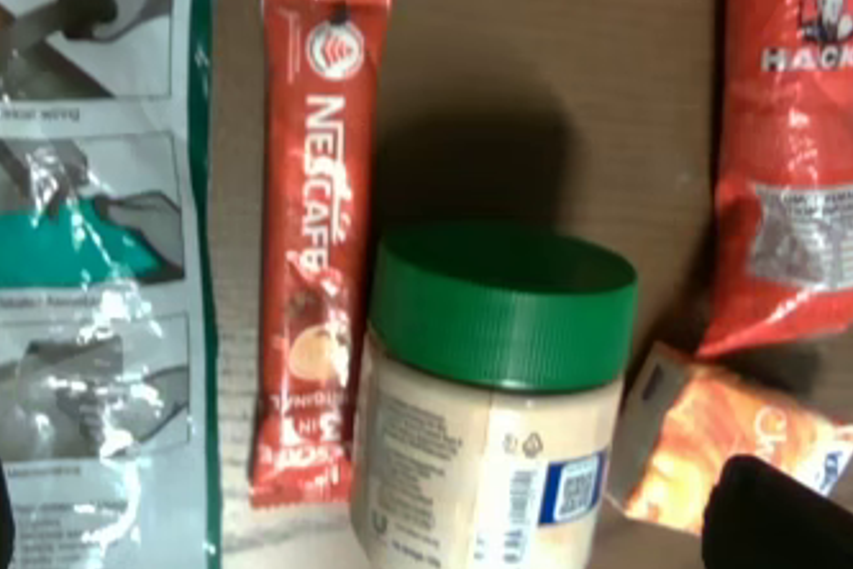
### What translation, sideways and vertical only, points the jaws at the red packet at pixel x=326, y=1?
left 0.6cm, up 2.6cm

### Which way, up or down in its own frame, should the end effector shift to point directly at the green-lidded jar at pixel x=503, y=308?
down

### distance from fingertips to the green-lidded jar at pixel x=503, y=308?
9.4cm

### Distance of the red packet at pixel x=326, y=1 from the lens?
21.0cm

